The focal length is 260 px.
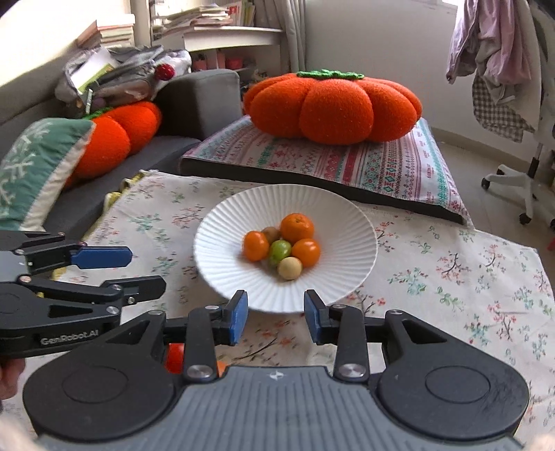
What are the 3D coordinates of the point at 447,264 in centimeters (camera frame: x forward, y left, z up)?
(29.8, -23.7, -4.0)

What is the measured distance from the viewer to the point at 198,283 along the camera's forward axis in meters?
0.295

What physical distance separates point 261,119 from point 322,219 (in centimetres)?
22.7

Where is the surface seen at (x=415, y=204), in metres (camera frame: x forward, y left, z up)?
(0.359, -0.219, 0.048)

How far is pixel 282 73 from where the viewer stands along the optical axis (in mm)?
1668

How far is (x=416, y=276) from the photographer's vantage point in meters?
0.289

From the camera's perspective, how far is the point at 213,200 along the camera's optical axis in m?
0.421

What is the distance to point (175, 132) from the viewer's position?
2.070 ft

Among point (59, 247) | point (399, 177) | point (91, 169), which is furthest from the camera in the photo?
point (91, 169)

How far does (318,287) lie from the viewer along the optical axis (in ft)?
0.850

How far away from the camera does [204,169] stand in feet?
1.571

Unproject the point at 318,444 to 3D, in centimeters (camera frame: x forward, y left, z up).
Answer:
(3.5, -0.8, -3.8)

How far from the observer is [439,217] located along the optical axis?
1.153 ft

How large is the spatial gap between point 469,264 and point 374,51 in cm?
178.2

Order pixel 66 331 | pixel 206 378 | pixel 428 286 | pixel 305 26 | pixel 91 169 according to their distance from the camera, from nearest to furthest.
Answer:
pixel 206 378 < pixel 66 331 < pixel 428 286 < pixel 91 169 < pixel 305 26

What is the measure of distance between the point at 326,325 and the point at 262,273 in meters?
0.203

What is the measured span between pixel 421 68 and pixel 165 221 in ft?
6.184

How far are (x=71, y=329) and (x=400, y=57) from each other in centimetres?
203.0

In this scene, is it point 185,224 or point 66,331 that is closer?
point 66,331

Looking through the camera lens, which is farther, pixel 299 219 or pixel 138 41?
pixel 138 41

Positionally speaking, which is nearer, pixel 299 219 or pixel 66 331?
pixel 66 331

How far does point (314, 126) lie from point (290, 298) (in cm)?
28.2

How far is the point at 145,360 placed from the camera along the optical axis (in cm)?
5.6
